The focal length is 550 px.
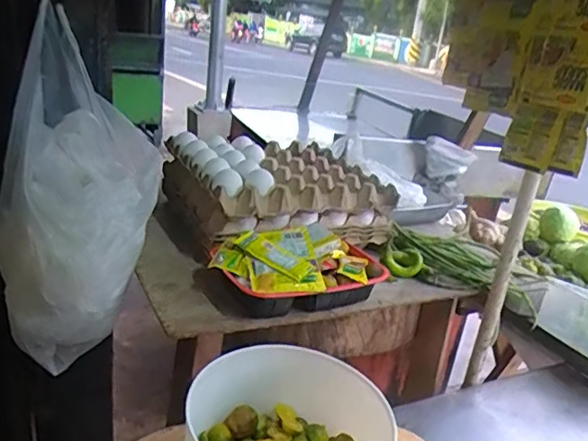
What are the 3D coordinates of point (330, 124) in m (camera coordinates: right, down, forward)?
(0.151, -0.402, 2.312)

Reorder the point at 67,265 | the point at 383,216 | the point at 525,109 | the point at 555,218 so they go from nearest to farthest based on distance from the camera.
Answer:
the point at 67,265 → the point at 525,109 → the point at 383,216 → the point at 555,218

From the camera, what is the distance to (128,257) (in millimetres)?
643

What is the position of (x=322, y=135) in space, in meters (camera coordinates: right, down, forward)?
(0.121, -0.357, 2.311)

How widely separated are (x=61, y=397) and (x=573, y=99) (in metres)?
1.00

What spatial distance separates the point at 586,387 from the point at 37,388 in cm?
98.6

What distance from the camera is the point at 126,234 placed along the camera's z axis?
2.091 ft

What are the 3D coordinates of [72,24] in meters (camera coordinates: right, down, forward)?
(-0.305, -0.269, 0.750)

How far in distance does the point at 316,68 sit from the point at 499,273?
1580mm

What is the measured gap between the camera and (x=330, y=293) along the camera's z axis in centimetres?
67.0

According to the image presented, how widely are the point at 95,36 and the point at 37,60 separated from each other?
0.295 feet

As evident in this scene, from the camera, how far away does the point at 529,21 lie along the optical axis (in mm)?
692

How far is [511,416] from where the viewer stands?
770 mm

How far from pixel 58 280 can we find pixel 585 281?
0.92 meters

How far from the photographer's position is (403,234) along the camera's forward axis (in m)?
0.89

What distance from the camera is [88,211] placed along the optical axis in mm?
636

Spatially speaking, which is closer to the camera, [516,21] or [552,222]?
[516,21]

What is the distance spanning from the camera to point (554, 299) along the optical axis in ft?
3.01

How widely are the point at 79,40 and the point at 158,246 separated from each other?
304 millimetres

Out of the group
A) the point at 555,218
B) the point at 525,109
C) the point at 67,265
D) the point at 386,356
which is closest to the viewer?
the point at 67,265

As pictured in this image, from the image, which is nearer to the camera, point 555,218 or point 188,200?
point 188,200

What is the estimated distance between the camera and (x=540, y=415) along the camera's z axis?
781 mm
